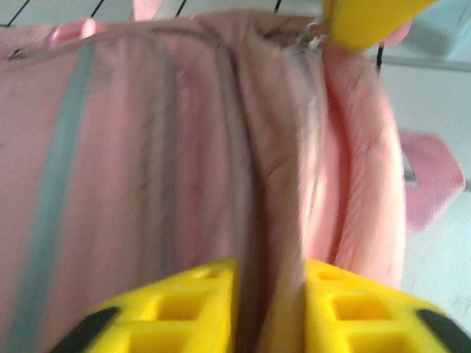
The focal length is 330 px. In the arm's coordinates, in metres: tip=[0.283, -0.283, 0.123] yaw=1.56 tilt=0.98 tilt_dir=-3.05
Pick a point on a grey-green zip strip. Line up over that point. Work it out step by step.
Grey-green zip strip: at (22, 336)
Spot straight below the gripper: (295, 307)
Offset right in the image ≈ -0.126 m
Offset up in the image ≈ -0.015 m
Image right, in the arm's axes = (cos(yaw), sin(yaw)) = (cos(1.56), sin(1.56)) = (0.011, 1.000)
Image up, in the arm's axes = (-sin(yaw), cos(yaw)) = (-1.000, 0.011)
Move = offset right · image right + offset up · image up = -0.126 · (0.011, 1.000) + (-0.015) · (-1.000, 0.011) = (0.014, -0.126) m
Target = tip + move = (0.283, -0.283) + (0.014, -0.126) = (0.297, -0.409) m
Length of the move = √(0.014² + (-0.126)²) = 0.127 m
Lined up to begin with (within 0.02 m)? 0.127 ≥ 0.02, so no
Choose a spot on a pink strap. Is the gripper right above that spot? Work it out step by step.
Pink strap: at (440, 178)
Spot straight below the gripper: (295, 307)
Offset right in the image ≈ 0.099 m
Offset up in the image ≈ 0.076 m
Image right, in the arm's axes = (cos(yaw), sin(yaw)) = (cos(1.56), sin(1.56)) = (0.011, 1.000)
Image up, in the arm's axes = (-sin(yaw), cos(yaw)) = (-1.000, 0.011)
Move = offset right · image right + offset up · image up = 0.099 · (0.011, 1.000) + 0.076 · (-1.000, 0.011) = (-0.075, 0.100) m
Target = tip + move = (0.283, -0.283) + (-0.075, 0.100) = (0.208, -0.183) m
Length of the move = √((-0.075)² + 0.100²) = 0.125 m
Lined up (within 0.02 m)? 0.125 ≥ 0.02, so no
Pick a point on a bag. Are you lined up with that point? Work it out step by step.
Bag: at (169, 146)
Spot straight below the gripper: (295, 307)
Offset right in the image ≈ -0.059 m
Offset up in the image ≈ 0.074 m
Image right, in the arm's axes = (cos(yaw), sin(yaw)) = (cos(1.56), sin(1.56)) = (0.011, 1.000)
Image up, in the arm's axes = (-sin(yaw), cos(yaw)) = (-1.000, 0.011)
Move = offset right · image right + offset up · image up = -0.059 · (0.011, 1.000) + 0.074 · (-1.000, 0.011) = (-0.075, -0.058) m
Target = tip + move = (0.283, -0.283) + (-0.075, -0.058) = (0.208, -0.341) m
Length of the move = √((-0.075)² + (-0.058)²) = 0.095 m
Lined up (within 0.02 m)? 0.095 ≥ 0.02, so no
